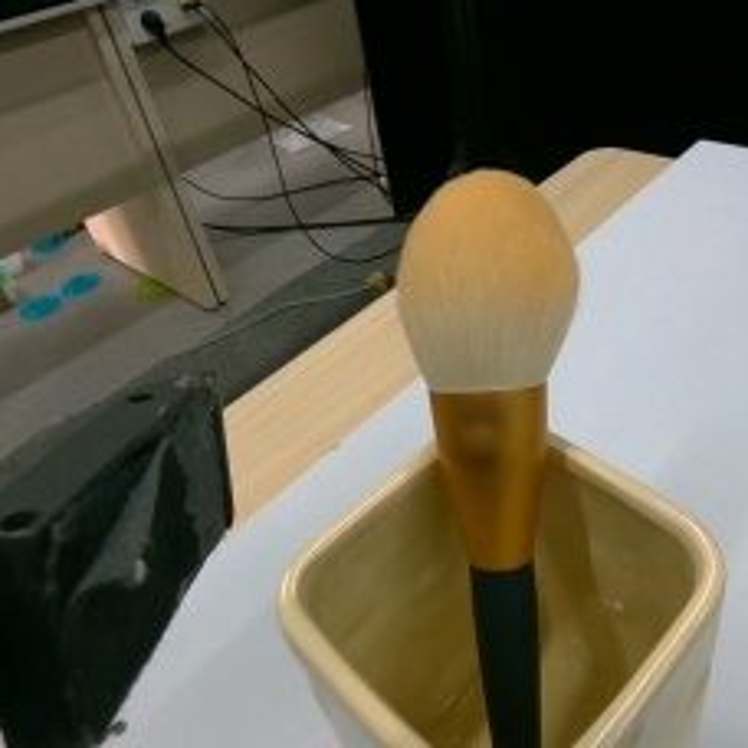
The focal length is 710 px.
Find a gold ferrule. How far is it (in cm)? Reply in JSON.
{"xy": [490, 424], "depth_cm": 16.9}
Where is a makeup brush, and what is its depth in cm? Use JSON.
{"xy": [487, 270], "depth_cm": 15.9}
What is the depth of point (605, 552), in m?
0.19
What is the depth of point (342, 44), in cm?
163.7
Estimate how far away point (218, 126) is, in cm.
147.6
